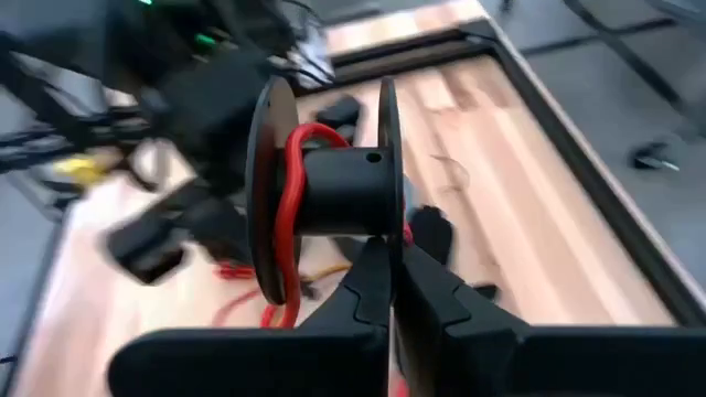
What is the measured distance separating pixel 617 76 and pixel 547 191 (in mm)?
1567

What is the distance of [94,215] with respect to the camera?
1.780ft

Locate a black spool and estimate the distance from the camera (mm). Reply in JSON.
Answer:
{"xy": [335, 193], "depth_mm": 109}

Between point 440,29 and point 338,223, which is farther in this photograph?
point 440,29

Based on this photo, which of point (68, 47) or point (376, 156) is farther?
point (68, 47)

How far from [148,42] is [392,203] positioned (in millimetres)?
182

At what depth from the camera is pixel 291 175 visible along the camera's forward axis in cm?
10.8

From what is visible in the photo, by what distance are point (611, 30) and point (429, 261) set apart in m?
2.28

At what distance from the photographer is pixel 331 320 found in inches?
2.34

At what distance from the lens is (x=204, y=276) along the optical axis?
1.508 feet

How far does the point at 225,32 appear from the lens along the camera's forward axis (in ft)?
0.88

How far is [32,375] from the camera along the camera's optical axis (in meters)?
0.42

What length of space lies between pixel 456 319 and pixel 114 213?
0.61 metres

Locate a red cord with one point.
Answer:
(289, 210)

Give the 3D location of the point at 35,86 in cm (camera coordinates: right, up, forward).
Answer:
(-46.6, 16.1, 52.3)

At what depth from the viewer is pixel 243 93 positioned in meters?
0.18

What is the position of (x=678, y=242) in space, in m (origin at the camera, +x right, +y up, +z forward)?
(1.073, -0.152, 1.162)

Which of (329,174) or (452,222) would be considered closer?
(329,174)

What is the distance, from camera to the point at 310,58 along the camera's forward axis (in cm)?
63.2
